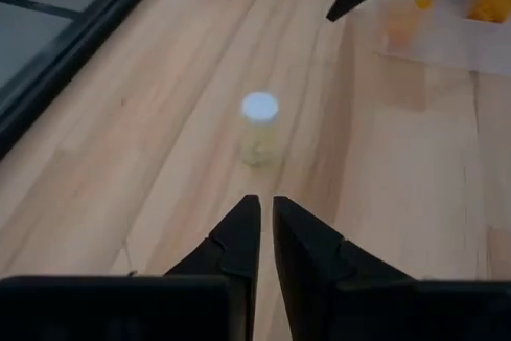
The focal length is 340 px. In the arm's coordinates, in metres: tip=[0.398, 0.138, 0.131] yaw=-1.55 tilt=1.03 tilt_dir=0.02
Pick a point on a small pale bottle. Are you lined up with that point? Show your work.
Small pale bottle: pixel (260, 109)
Where the gripper would land if lowered straight down: (258, 318)
Gap right in the image ≈ 0.005 m
Gap up in the image ≈ 0.122 m
Image right, in the arm's axes = (cos(yaw), sin(yaw)) = (cos(-1.55), sin(-1.55)) = (0.021, -1.000)
Image up, in the arm's axes = (-sin(yaw), cos(yaw)) = (1.000, 0.021)
Move = gap right × image right + gap up × image up = 0.005 × (0.021, -1.000) + 0.122 × (1.000, 0.021) = (0.122, -0.002) m
New position = tip + move = (0.398, 0.138) + (0.122, -0.002) = (0.520, 0.136) m
Length of the move = √(0.122² + (-0.002)²) = 0.122 m
Lined up (within 0.02 m)? 0.122 ≥ 0.02, so no
